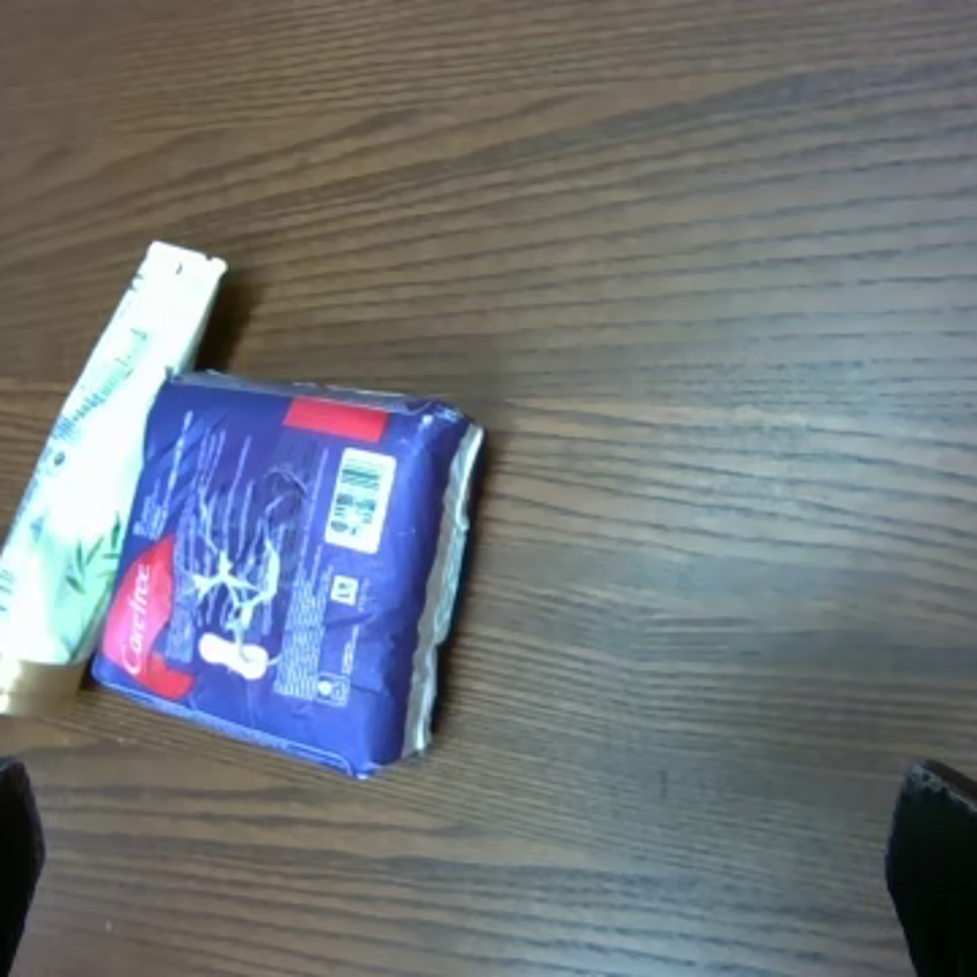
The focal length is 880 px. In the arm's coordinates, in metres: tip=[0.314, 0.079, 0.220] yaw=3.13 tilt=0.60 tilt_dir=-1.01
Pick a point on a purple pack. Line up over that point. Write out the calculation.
Purple pack: pixel (294, 541)
Spot straight below the gripper: (691, 625)
Error right in the picture ≈ -0.125 m
Error up in the picture ≈ 0.030 m
Picture right, in the arm's axes = (cos(yaw), sin(yaw)) = (cos(3.13), sin(3.13)) = (-1.000, 0.012)
Picture up, in the arm's axes = (-sin(yaw), cos(yaw)) = (-0.012, -1.000)
Move = error right × picture right + error up × picture up = -0.125 × (-1.000, 0.012) + 0.030 × (-0.012, -1.000) = (0.125, -0.032) m
Goal = tip + move = (0.314, 0.079) + (0.125, -0.032) = (0.439, 0.047) m
Length of the move = √(0.125² + (-0.032)²) = 0.129 m
Lined up before moving (within 0.02 m)? 0.129 ≥ 0.02, so no
